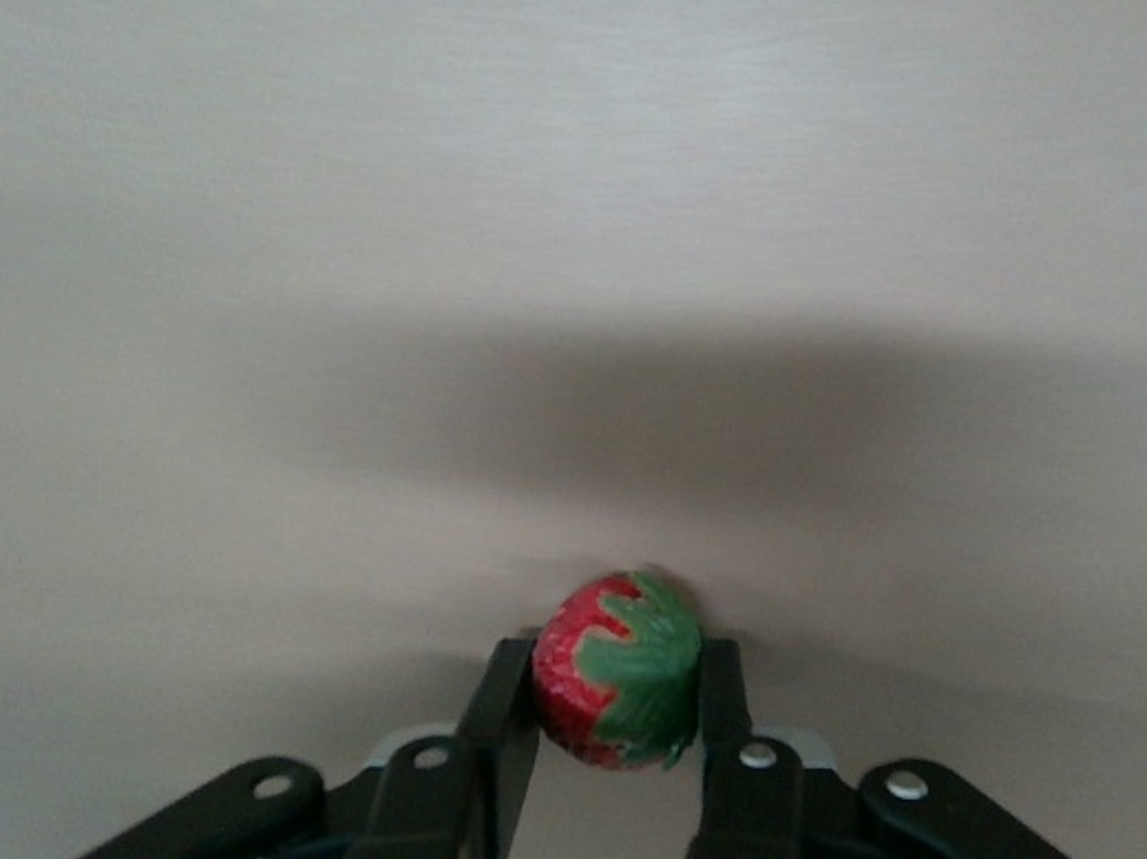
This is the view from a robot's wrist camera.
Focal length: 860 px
How wide should I open the fingers to get around the strawberry?

Roughly 27 millimetres.

